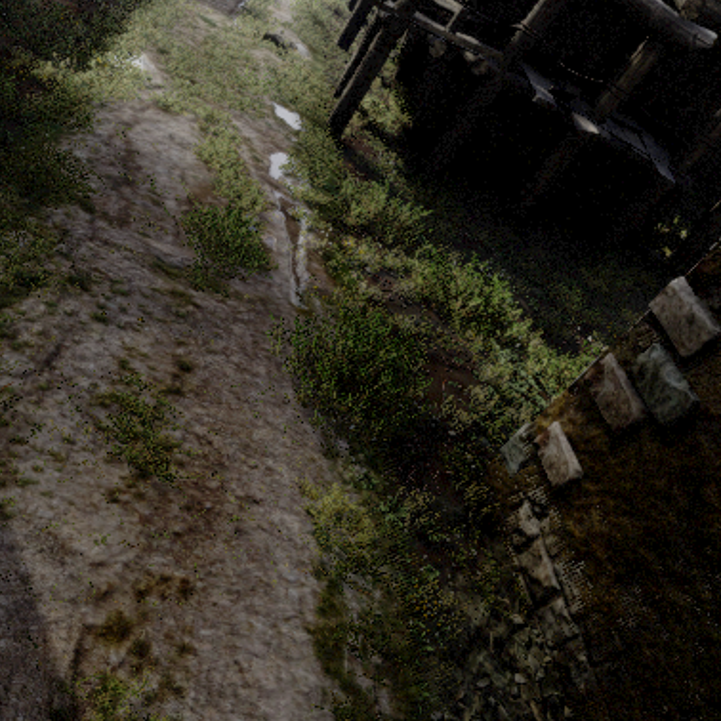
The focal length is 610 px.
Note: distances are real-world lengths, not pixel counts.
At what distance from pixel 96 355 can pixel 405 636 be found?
152 inches

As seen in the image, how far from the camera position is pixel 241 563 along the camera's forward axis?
481 cm

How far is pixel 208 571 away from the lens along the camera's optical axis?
4.63 m

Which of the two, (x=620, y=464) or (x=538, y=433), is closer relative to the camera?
(x=620, y=464)

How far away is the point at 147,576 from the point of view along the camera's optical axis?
4376 millimetres

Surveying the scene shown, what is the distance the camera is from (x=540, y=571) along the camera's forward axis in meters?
6.09

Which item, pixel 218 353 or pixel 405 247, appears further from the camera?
pixel 405 247

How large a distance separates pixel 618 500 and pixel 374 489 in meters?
2.24

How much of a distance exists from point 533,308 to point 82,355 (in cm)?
891

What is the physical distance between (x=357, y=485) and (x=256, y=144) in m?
7.49

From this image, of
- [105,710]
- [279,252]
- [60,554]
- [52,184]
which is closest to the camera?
[105,710]

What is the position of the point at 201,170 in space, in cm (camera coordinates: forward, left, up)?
(954, 255, 299)

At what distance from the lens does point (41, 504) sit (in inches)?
173

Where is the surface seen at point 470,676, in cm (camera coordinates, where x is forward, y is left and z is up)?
(523, -91, -269)

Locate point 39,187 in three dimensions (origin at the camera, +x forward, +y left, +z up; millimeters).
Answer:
(7198, 3952, 2106)

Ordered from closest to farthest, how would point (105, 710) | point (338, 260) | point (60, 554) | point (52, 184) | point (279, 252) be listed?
point (105, 710), point (60, 554), point (52, 184), point (279, 252), point (338, 260)

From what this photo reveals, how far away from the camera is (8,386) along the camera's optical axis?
5039 mm

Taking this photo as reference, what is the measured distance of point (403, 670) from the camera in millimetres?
4880

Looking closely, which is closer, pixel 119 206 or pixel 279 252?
pixel 119 206

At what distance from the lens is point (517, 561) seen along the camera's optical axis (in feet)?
21.0

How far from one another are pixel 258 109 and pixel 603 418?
371 inches

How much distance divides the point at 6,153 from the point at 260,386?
4872mm

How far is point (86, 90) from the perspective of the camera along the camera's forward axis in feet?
31.7
